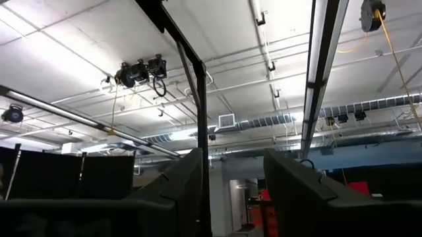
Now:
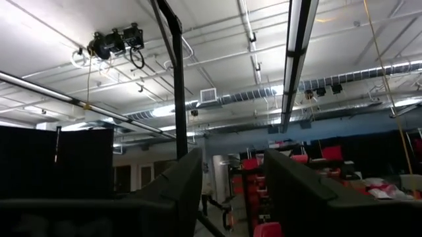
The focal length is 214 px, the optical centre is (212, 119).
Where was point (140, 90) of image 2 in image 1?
[160, 114]
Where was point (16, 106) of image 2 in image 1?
[47, 127]
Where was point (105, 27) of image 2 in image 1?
[132, 58]
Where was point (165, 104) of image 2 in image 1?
[183, 128]
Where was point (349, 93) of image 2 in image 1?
[374, 120]
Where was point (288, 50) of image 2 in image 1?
[308, 81]
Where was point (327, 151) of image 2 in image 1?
[353, 185]
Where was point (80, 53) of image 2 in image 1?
[108, 81]
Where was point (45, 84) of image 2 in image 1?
[74, 108]
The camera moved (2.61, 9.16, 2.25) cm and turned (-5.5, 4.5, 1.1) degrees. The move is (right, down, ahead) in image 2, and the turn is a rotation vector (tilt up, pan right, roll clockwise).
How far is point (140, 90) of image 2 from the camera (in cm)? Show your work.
Same point in image 1: (160, 114)
Lens distortion: small
With the camera's turn undone = (160, 114) rotated by (5.5, -4.5, -1.1) degrees = (141, 94)
Parallax in y = 94 − 90 = 4 px, too small to triangulate
Depth by eye ≈ 405.0 cm
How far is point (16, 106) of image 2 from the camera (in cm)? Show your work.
Same point in image 1: (47, 127)
Lens distortion: small
With the camera's turn undone = (47, 127) rotated by (5.5, -4.5, -1.1) degrees = (18, 110)
Parallax in y = 110 − 106 = 4 px, too small to triangulate
Depth by eye ≈ 414.0 cm
